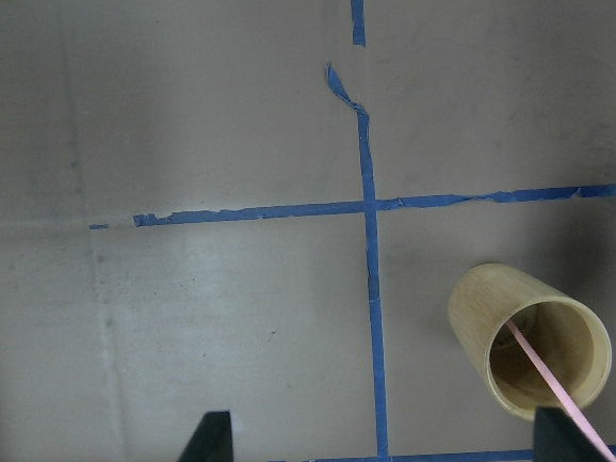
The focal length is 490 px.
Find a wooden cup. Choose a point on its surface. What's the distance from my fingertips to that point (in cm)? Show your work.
Where the fingertips would meet: pixel (380, 423), depth ≈ 16.0 cm
Wooden cup: pixel (567, 334), depth ≈ 36.3 cm
Forward = object depth - fingertip depth = 36.3 - 16.0 = 20.3 cm
Right of the fingertips ≈ 15.2 cm
Down from the fingertips ≈ 1.1 cm
Straight-line distance = √(forward² + right² + down²) = √(20.3² + 15.2² + 1.1²) = 25.4 cm
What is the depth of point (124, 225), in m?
0.437
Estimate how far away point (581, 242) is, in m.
0.427
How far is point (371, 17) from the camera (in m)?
0.408
